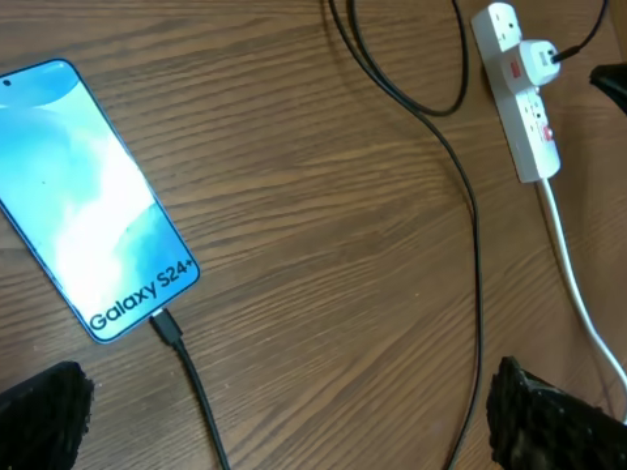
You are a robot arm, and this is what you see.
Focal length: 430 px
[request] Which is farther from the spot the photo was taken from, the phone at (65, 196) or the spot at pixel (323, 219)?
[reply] The spot at pixel (323, 219) is farther.
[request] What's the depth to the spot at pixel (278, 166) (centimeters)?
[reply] The camera is 32.8 centimeters from the spot at pixel (278, 166).
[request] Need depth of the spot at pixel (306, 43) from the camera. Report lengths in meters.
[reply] Roughly 0.357 meters.
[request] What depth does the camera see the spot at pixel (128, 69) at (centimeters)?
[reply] The camera is 27.2 centimeters from the spot at pixel (128, 69).
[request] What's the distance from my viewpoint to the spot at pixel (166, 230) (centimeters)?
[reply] 26.5 centimeters or so.
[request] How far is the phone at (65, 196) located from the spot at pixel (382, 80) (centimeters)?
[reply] Roughly 29.0 centimeters in a straight line.
